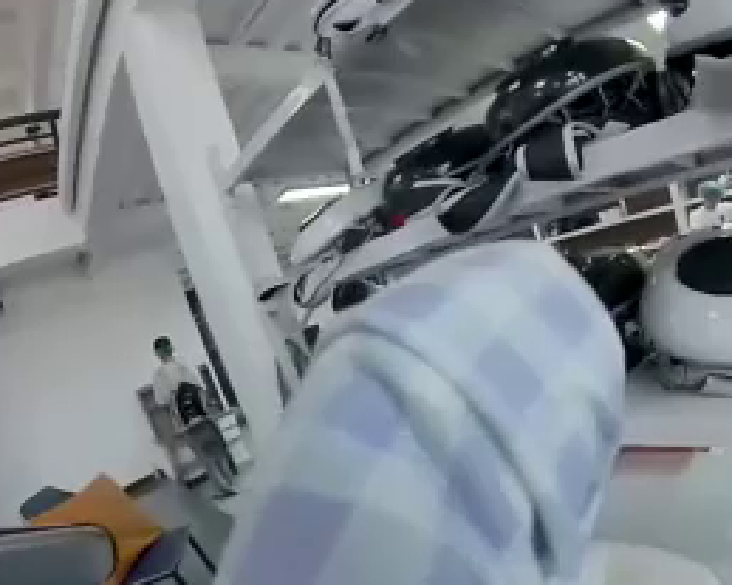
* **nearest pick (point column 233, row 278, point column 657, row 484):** Point column 657, row 484
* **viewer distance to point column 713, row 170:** 2.8 feet
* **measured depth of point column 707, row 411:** 1.7 feet
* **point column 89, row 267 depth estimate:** 13.3 feet
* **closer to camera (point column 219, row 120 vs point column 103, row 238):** Point column 219, row 120
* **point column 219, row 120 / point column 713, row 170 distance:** 4.9 feet
